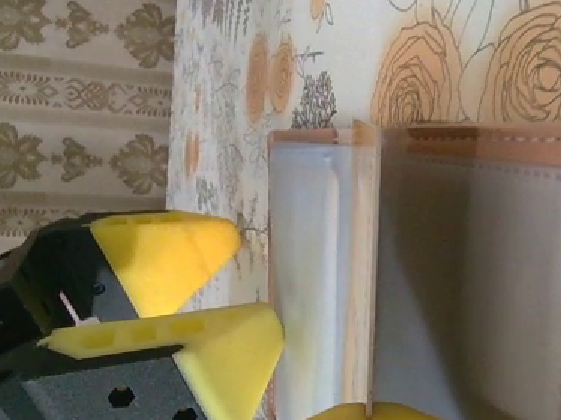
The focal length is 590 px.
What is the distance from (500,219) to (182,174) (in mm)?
433

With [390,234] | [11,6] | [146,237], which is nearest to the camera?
[390,234]

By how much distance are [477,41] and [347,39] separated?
0.066m

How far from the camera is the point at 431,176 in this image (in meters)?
0.112

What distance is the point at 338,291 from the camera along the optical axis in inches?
5.97

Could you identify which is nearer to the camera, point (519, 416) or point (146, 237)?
point (519, 416)

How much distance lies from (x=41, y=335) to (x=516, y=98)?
0.188 m

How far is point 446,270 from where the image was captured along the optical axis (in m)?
0.105

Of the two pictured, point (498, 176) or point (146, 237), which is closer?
point (498, 176)

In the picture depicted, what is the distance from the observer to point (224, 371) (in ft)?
0.530

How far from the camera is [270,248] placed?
203mm

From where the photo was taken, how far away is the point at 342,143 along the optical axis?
147 mm

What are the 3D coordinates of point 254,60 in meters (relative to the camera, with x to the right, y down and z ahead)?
(-0.011, -0.068, 0.272)

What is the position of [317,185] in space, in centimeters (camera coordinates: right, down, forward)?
(1.0, -0.7, 16.3)

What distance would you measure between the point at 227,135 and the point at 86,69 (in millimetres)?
394

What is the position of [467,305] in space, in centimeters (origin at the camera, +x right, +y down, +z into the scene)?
(3.2, 1.6, 9.8)

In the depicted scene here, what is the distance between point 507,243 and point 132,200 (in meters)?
0.639

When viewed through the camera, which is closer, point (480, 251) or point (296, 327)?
point (480, 251)

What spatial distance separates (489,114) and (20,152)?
639mm

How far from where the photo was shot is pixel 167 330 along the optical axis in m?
0.167

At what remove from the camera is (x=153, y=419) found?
0.156 metres

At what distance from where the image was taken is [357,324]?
0.142 m

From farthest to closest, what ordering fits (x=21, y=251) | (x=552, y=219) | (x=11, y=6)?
(x=11, y=6) → (x=21, y=251) → (x=552, y=219)
